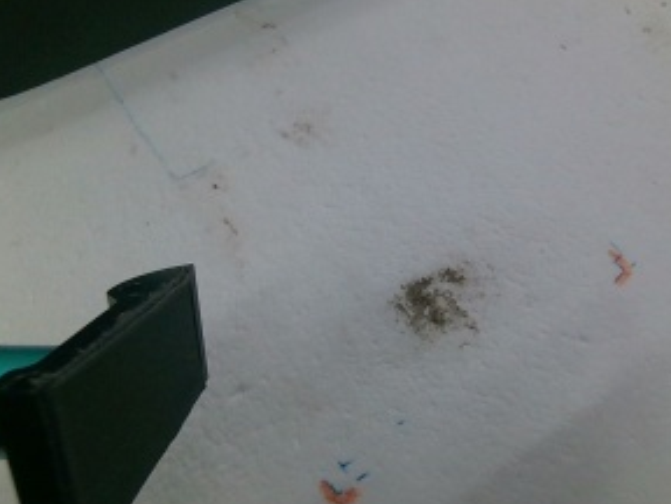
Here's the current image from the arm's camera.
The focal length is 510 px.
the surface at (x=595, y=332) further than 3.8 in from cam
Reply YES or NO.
YES.
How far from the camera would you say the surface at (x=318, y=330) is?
About 138 mm.
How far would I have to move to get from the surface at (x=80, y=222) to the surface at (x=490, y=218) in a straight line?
About 123 mm.
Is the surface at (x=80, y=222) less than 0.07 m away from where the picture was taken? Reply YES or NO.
NO.
